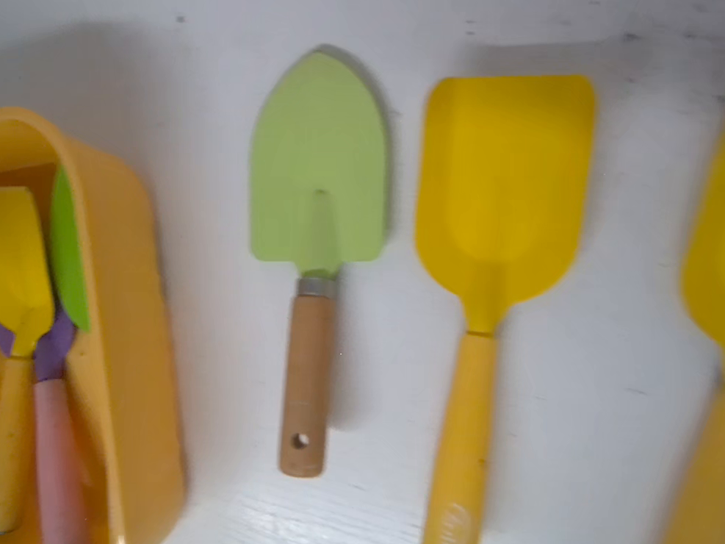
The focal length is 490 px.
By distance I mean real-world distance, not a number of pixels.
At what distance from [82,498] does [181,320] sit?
12.3cm

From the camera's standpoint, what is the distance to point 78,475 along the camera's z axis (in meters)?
0.278

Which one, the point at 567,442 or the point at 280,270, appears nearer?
the point at 567,442

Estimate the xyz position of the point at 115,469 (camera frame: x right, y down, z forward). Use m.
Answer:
(-0.117, 0.087, 0.217)

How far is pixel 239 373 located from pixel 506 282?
0.472ft

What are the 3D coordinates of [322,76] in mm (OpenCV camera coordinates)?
(-20, -86, 242)

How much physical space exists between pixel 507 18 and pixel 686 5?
65mm

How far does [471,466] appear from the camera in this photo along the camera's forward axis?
21.0 cm

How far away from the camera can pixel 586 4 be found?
0.221m

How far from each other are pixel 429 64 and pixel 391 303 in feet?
0.338

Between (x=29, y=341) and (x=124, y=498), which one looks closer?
(x=124, y=498)

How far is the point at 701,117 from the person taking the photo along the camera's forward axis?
0.695 ft

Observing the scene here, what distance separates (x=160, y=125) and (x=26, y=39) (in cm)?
11.3

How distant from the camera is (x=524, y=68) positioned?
22.6 cm

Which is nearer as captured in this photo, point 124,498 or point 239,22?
point 124,498

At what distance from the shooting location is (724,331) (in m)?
0.203

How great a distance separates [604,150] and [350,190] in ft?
0.353

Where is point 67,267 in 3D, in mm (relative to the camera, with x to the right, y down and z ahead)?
(-177, -2, 278)

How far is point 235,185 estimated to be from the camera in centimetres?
26.0

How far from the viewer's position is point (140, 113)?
0.899ft

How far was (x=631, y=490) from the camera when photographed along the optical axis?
0.219 m
